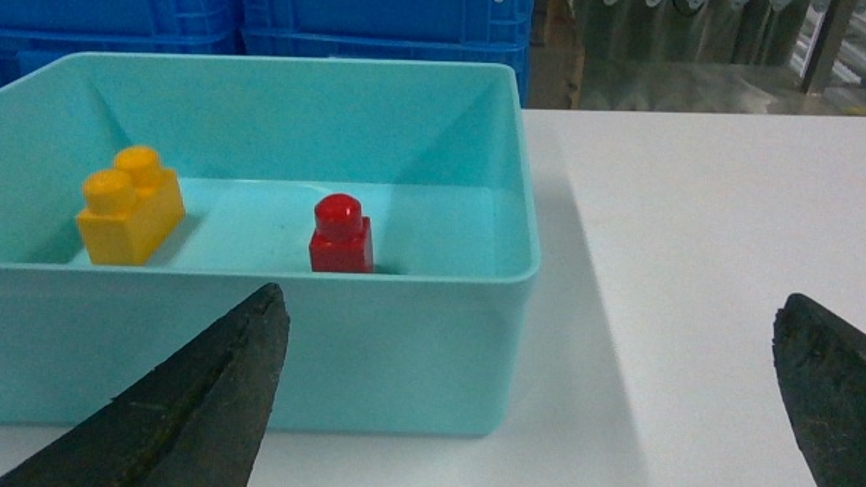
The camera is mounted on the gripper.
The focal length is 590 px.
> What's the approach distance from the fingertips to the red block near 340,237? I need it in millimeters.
183 mm
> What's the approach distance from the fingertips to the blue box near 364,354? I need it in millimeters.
87 mm
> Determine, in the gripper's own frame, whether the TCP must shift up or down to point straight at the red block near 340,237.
Down
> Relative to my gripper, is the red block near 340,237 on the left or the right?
Left
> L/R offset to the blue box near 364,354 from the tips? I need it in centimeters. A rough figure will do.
5 cm left
